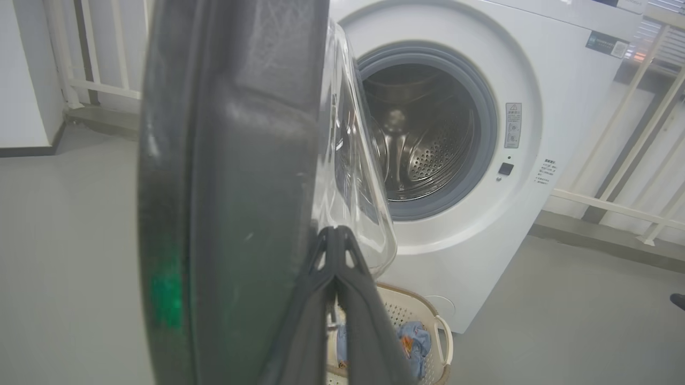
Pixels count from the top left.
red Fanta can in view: no
the white railing near (615,203) z-depth: 48 inches
